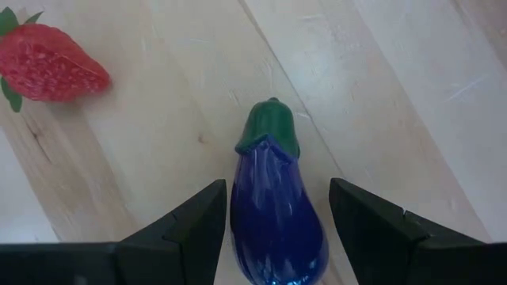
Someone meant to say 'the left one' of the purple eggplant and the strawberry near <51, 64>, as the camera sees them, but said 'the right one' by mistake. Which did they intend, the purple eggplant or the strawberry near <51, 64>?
the strawberry

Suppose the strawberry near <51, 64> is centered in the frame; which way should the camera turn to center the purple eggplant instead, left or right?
right

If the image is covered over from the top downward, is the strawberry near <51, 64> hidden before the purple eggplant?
yes

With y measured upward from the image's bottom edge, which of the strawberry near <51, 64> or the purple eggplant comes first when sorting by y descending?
the strawberry

